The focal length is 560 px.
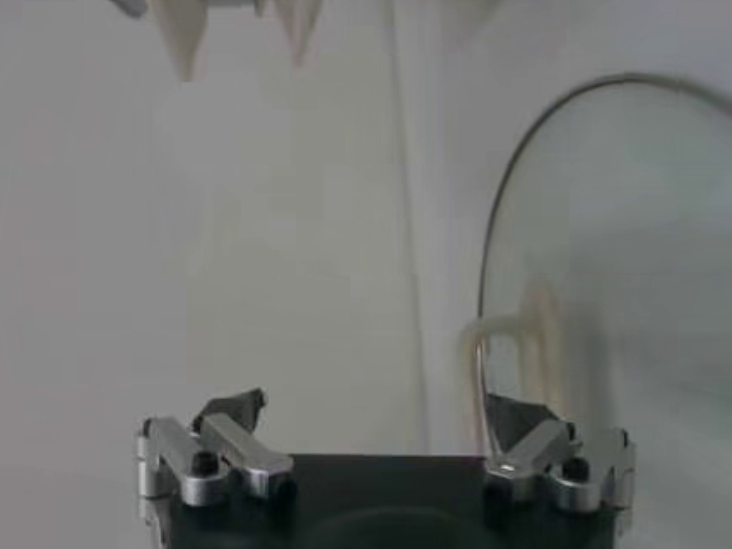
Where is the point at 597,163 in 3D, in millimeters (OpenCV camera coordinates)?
(106, -51, 258)

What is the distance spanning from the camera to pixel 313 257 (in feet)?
1.90

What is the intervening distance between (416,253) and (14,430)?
438 mm

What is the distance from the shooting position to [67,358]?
1.822ft

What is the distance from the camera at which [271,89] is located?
57.4cm

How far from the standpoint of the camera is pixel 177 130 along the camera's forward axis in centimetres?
56.4

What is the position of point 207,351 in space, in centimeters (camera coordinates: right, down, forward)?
(-16.1, 7.8, 57.0)

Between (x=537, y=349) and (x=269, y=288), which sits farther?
(x=269, y=288)

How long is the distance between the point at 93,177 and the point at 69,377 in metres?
0.20

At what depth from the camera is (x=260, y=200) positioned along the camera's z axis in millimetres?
574

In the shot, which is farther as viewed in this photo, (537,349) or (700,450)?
(537,349)

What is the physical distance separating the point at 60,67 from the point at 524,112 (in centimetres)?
47.4

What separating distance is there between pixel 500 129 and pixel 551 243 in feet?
0.29

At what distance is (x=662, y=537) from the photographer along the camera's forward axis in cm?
24.4

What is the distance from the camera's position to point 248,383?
0.57 metres

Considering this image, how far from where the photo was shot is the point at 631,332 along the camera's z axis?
24.8cm

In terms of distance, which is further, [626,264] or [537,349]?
[537,349]
